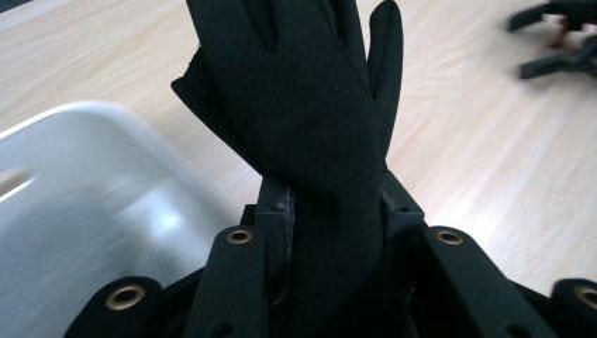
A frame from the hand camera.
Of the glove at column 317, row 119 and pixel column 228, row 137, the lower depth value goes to the glove at column 317, row 119.
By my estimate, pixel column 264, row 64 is 8.7 centimeters from the camera.
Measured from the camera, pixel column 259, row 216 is 7.7 centimeters away.
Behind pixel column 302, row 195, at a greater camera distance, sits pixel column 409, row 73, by 26.1 centimeters.
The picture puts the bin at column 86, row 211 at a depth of 24.1 centimeters.
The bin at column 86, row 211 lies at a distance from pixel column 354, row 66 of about 24.7 centimeters.
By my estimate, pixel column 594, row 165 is 33.9 centimeters from the camera.
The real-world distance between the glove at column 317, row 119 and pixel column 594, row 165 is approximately 41.1 centimeters.
